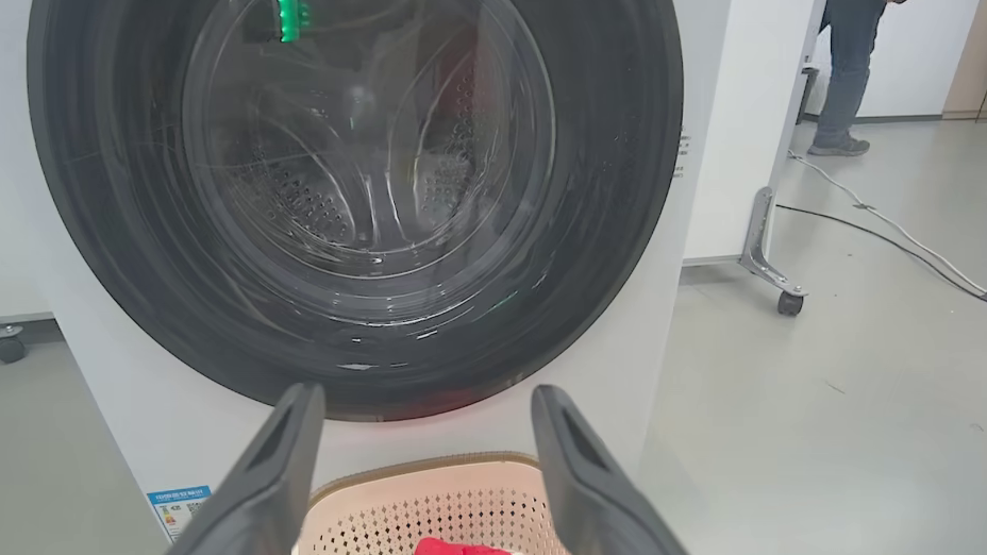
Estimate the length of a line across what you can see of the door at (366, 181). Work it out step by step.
Physical size ≈ 45.3 cm
Edge pixels: (48, 181), (669, 181)
Apparent size = 669 − 48 = 621 px
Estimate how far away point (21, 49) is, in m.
0.34
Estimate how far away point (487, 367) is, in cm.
47.3
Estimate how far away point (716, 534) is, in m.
0.62
